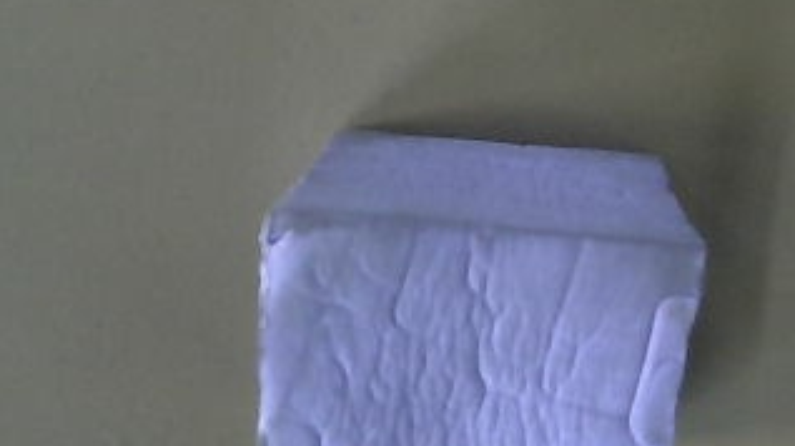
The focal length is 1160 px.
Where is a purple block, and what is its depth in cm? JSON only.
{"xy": [480, 412], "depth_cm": 15.7}
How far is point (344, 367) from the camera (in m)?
0.155
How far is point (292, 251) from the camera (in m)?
0.152
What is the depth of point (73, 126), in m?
0.209
